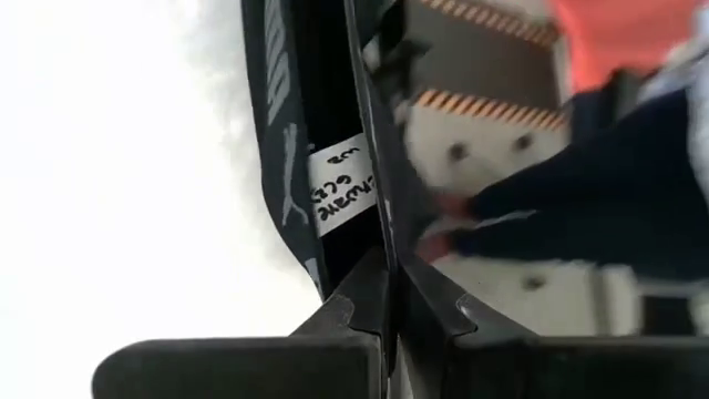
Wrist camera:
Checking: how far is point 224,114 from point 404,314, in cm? Somewhere around 25.0 cm.
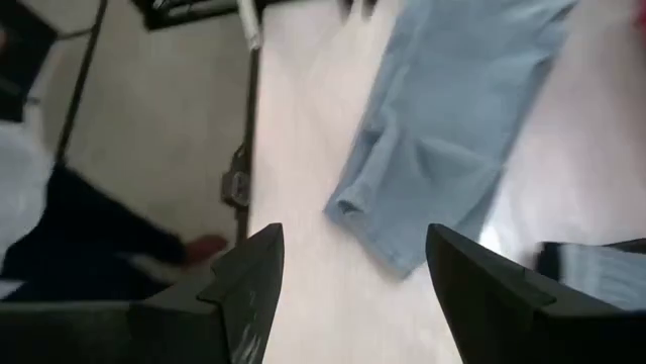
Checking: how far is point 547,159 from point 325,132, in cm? Somewhere around 32.9 cm.
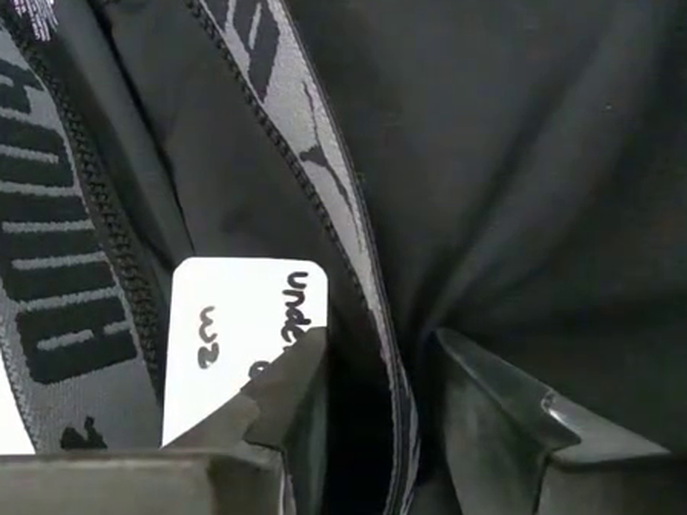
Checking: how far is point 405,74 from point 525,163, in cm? Somewhere around 3.7 cm.
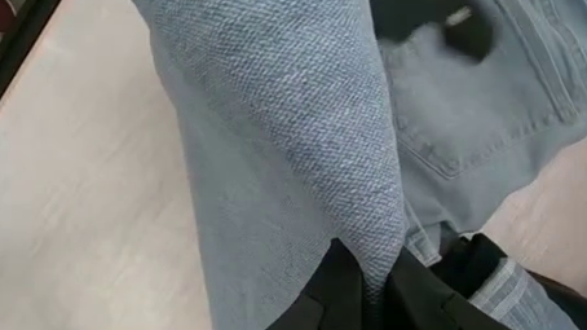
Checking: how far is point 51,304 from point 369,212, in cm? Somewhere around 33.3 cm.
